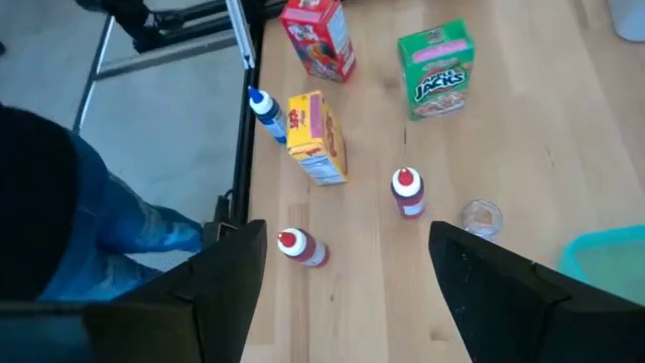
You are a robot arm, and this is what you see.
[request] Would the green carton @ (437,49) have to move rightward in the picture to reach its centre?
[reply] No
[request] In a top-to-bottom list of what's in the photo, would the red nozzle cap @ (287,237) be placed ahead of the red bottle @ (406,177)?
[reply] No
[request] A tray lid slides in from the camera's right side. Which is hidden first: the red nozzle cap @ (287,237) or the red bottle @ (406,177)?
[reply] The red bottle
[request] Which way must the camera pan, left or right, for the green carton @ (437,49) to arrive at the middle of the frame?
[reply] Right
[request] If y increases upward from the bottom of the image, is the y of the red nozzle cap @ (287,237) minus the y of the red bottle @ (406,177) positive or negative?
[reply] Negative
